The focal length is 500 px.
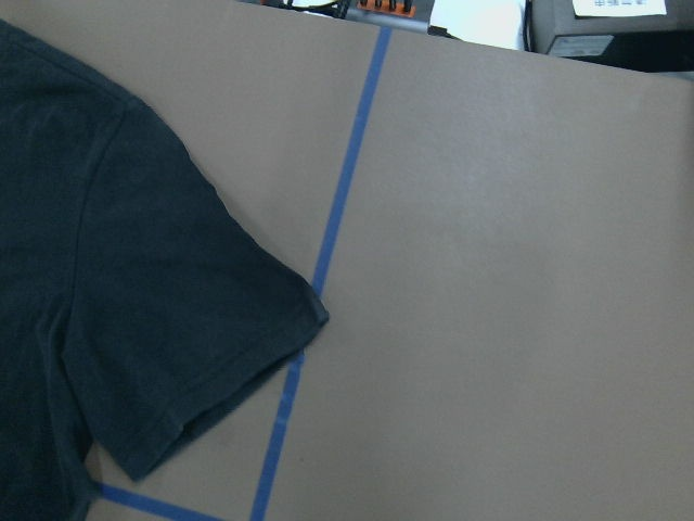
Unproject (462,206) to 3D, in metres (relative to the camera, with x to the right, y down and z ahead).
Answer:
(0.087, -0.040, 0.383)

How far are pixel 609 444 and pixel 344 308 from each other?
205 mm

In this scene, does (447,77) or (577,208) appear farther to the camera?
(447,77)

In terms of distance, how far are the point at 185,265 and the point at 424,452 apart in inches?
8.79

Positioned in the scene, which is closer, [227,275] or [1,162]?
[227,275]

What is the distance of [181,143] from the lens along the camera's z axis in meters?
0.41

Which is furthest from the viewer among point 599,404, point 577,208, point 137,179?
point 137,179

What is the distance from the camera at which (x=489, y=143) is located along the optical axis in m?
0.39

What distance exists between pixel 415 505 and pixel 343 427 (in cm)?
7.1

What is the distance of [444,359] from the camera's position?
0.36 m

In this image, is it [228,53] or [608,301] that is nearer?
[608,301]

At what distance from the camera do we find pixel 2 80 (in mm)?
427

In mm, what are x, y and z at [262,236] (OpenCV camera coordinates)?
(-66, -18, 390)

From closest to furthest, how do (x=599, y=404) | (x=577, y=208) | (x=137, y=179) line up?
(x=599, y=404), (x=577, y=208), (x=137, y=179)

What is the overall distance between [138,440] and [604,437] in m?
0.33

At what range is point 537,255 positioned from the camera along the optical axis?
371 millimetres

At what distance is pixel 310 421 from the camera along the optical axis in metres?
0.36

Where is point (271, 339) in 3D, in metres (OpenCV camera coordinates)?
(-0.057, 0.059, 0.370)

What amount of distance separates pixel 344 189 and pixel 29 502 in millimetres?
322

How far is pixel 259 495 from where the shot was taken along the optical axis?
349 millimetres

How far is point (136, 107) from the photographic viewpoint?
0.41 meters

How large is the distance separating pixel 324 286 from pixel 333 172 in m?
0.09

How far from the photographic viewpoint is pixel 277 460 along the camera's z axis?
0.35 m
